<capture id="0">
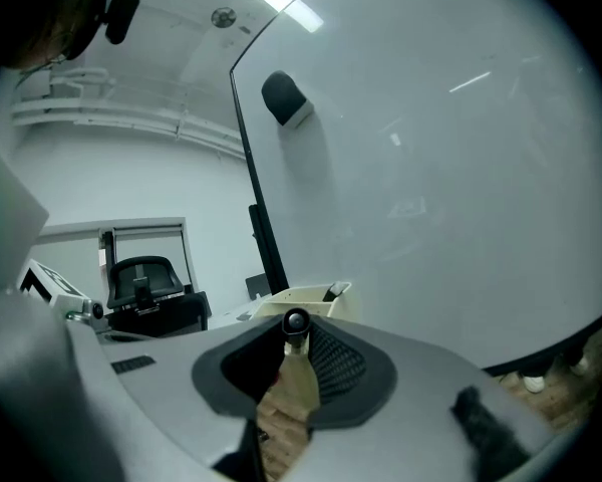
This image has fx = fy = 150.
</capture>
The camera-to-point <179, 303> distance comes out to 53 centimetres.
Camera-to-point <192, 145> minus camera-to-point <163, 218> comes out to 43 centimetres.
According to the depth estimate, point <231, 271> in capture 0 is 161 centimetres from the camera.
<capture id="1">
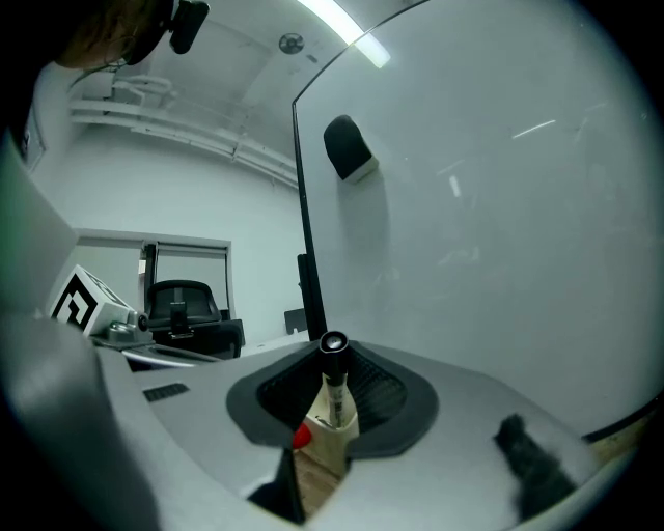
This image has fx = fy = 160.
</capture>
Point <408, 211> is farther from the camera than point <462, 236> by 4 centimetres.
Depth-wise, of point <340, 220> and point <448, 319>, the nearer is point <448, 319>.
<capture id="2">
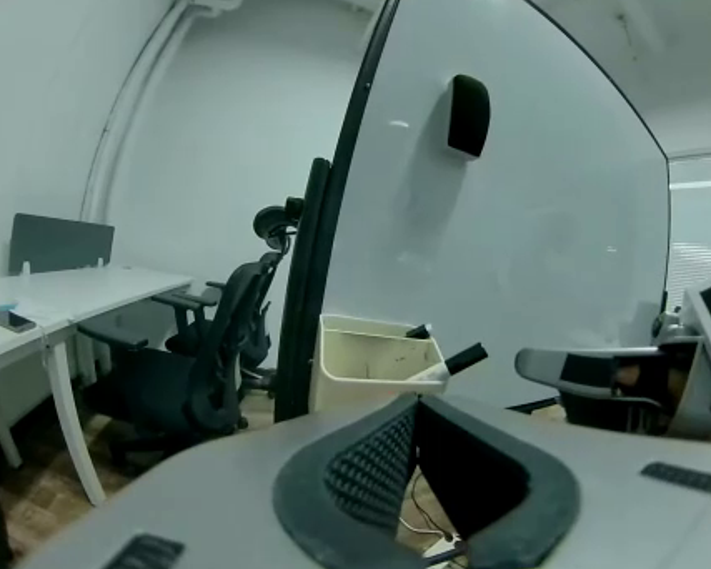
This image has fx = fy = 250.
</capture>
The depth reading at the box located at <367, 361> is 25 centimetres.
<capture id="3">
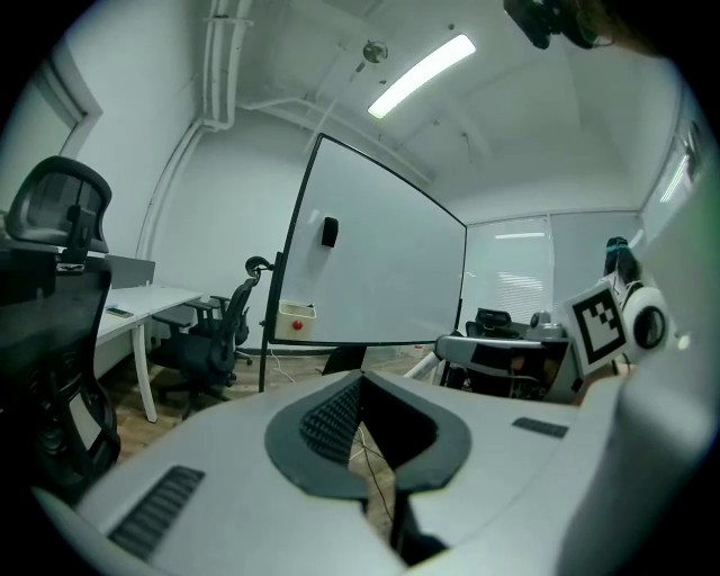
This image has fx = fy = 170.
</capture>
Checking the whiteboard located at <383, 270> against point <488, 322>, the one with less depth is the whiteboard located at <383, 270>.
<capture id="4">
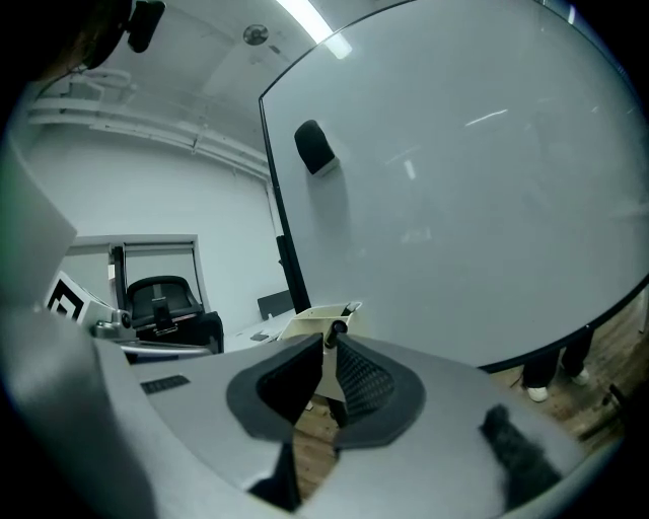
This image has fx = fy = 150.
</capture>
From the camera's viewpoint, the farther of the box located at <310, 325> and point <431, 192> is the box located at <310, 325>.
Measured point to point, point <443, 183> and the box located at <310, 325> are 28 centimetres apart.
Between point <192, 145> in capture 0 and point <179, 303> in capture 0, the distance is 217 centimetres.
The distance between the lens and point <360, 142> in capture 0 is 15 centimetres.
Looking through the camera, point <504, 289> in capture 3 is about 198 centimetres away.
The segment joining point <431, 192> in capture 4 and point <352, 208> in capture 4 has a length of 12 centimetres.
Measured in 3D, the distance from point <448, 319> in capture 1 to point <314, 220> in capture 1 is 24 centimetres.
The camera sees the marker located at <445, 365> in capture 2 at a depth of 21 centimetres.
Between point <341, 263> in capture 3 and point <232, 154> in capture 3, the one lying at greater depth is point <232, 154> in capture 3.
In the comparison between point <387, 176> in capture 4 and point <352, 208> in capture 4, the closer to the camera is point <387, 176> in capture 4.
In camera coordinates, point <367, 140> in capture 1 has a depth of 19 centimetres.
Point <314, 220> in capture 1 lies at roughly 27 centimetres from the camera.
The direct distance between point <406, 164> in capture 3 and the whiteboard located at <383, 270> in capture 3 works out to 292 centimetres.
